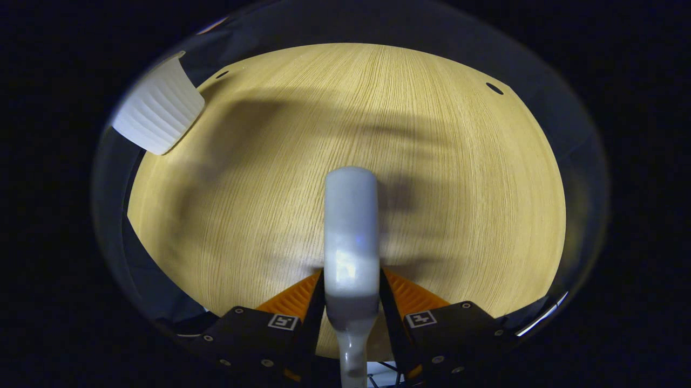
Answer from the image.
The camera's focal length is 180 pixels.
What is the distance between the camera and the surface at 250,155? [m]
Around 0.168 m
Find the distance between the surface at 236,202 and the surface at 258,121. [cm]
Around 12.2 cm
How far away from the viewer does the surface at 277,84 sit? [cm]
Around 20.3 cm
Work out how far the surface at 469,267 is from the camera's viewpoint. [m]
Around 0.128 m
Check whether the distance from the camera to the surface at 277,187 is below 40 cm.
Yes
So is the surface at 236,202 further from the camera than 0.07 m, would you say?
Yes
